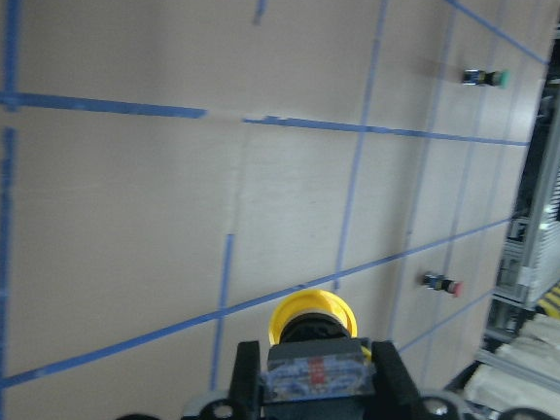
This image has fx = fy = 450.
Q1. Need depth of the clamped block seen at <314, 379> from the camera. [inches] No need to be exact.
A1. It's roughly 5 inches from the lens.

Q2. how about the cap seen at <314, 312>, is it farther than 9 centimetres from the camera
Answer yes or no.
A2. Yes.

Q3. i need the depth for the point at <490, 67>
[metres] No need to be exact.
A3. I'd estimate 1.03 metres.

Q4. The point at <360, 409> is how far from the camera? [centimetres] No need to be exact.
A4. About 13 centimetres from the camera.

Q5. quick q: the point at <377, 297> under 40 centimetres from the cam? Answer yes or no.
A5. No.

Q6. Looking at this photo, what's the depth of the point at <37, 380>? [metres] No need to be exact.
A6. About 0.40 metres from the camera.

